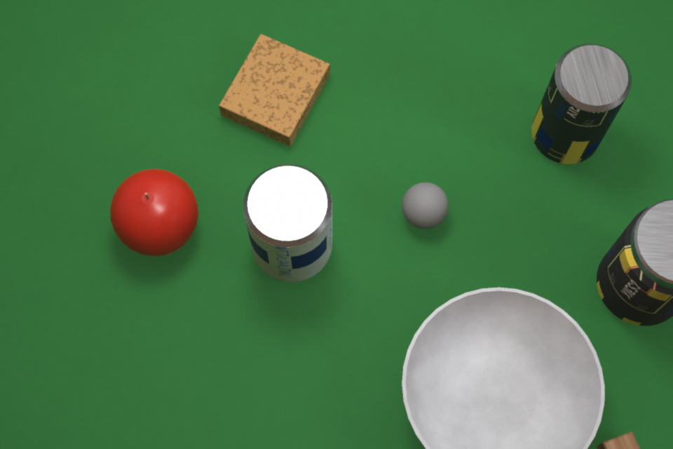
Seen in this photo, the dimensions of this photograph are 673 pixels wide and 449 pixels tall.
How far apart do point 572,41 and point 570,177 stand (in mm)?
147

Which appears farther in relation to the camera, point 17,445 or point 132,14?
point 132,14

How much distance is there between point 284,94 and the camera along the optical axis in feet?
3.325

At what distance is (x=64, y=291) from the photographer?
3.184ft

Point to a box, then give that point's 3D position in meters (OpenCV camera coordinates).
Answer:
(275, 90), at (-0.059, -0.128, 1.015)

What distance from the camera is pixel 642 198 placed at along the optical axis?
100.3cm

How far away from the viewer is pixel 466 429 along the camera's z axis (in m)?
0.925

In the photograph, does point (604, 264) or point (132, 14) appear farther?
point (132, 14)

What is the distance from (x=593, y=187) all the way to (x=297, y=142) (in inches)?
11.19

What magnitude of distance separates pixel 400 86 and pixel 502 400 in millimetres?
320

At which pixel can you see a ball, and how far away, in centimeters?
[425,205], 95.6 centimeters

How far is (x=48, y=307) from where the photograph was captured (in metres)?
0.965

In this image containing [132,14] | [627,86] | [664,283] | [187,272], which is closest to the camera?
[664,283]

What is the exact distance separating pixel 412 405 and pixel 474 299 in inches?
4.22

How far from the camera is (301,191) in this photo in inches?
34.89

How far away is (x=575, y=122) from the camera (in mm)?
927

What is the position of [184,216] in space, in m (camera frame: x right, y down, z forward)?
(-0.134, -0.007, 0.934)

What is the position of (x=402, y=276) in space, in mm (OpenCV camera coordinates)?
(61, 48, 976)

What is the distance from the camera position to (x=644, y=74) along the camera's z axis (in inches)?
41.24
